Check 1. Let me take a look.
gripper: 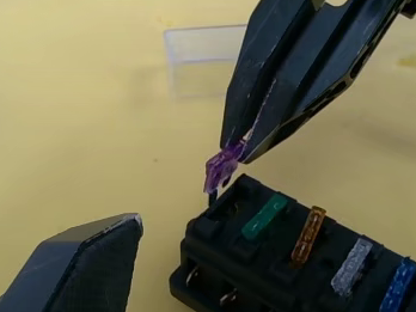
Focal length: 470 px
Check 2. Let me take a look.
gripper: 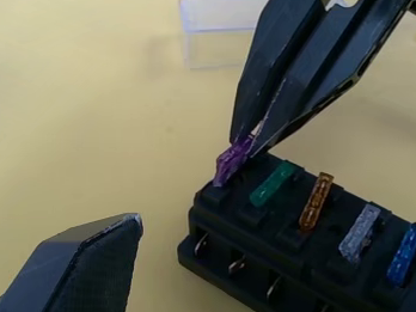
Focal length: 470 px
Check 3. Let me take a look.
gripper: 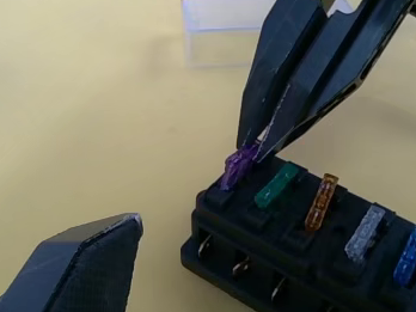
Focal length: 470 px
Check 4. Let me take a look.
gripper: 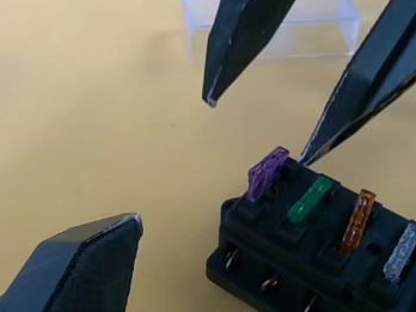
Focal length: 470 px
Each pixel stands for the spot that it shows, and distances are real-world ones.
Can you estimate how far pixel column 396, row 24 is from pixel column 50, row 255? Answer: about 10.3 centimetres
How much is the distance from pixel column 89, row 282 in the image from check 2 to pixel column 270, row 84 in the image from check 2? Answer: about 9.6 centimetres
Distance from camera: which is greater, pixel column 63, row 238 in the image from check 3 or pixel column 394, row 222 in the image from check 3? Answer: pixel column 394, row 222 in the image from check 3
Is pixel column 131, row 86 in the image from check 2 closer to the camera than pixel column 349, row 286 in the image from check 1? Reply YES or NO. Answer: NO
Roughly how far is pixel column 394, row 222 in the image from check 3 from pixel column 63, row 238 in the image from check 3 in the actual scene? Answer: about 10.9 centimetres
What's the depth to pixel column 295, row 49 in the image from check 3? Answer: about 15.1 centimetres
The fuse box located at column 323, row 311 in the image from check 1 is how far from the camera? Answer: about 13.7 centimetres
